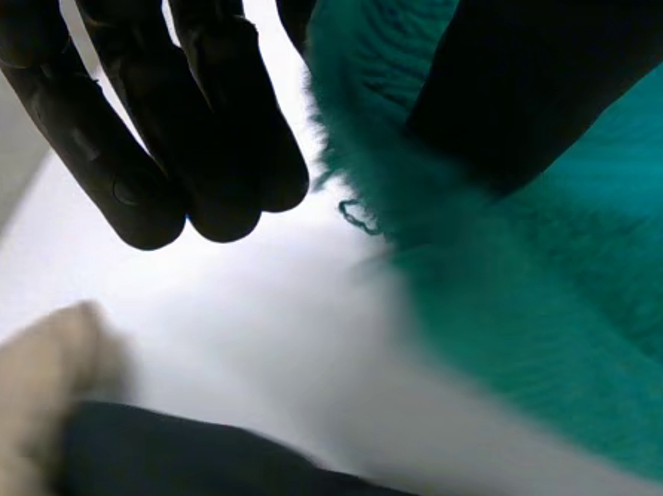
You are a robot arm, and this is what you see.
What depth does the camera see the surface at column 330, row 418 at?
~26.6 cm
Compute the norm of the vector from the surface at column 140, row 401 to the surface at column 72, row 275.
~17.1 cm
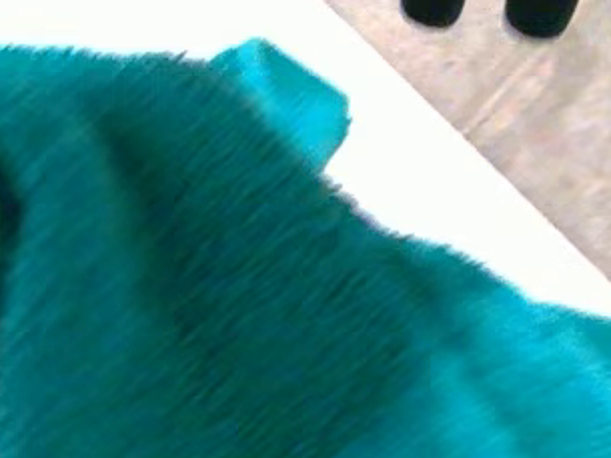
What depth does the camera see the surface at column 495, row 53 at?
~66.6 cm
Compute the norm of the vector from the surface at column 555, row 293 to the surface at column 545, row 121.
~18.2 cm
